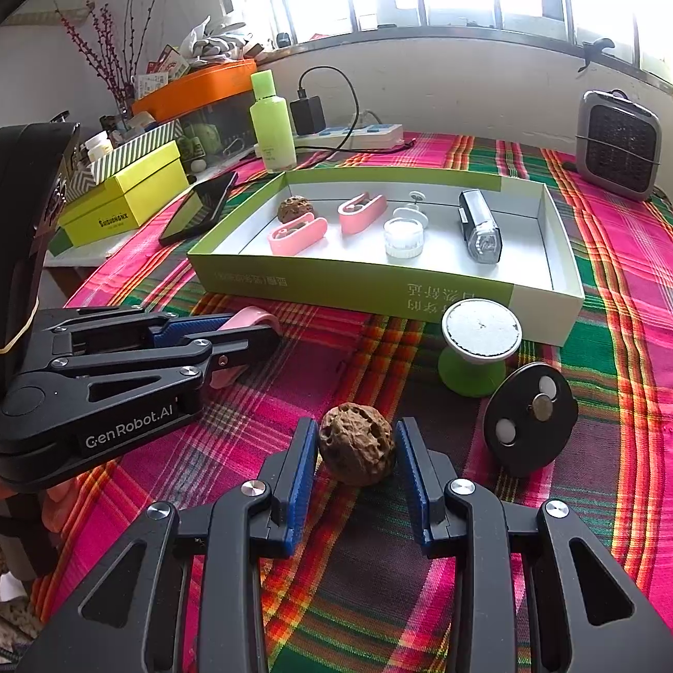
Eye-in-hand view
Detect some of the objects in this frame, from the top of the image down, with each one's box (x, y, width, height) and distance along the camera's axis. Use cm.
1. green bottle: [250, 70, 47, 103]; 32.9 cm
2. white power strip: [255, 124, 149, 32]; 38.6 cm
3. yellow box: [58, 141, 130, 106]; 34.6 cm
4. green and white box: [188, 167, 396, 178]; 17.9 cm
5. black smartphone: [159, 171, 79, 75]; 32.4 cm
6. black round disc: [484, 362, 94, 115]; 10.6 cm

